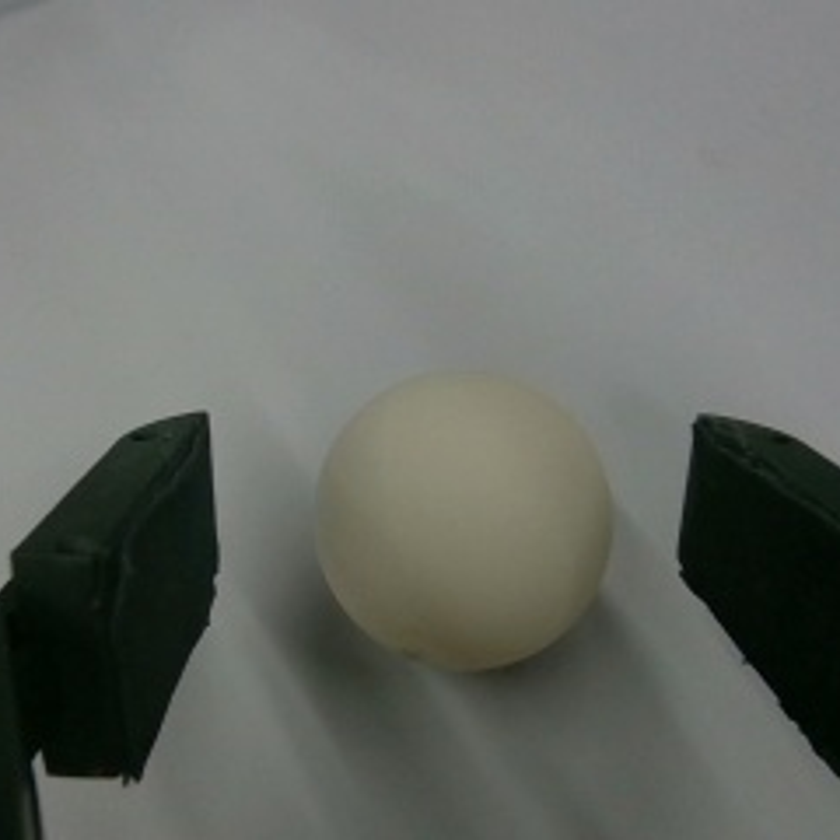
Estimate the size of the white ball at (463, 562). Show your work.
True size ≈ 3.6 cm
Opposite edges: (463, 376), (463, 670)
Size in the image = 670 - 376 = 294 px
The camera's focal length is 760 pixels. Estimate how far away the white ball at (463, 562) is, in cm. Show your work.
Distance from the camera = focal length * true size / size in the image = 760 * 3.6 / 294 = 9.3 cm
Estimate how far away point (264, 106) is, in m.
0.16
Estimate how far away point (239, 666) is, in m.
0.11
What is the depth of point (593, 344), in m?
0.14
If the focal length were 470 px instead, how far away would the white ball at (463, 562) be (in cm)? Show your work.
Distance from the camera = focal length * true size / size in the image = 470 * 3.6 / 294 = 5.8 cm
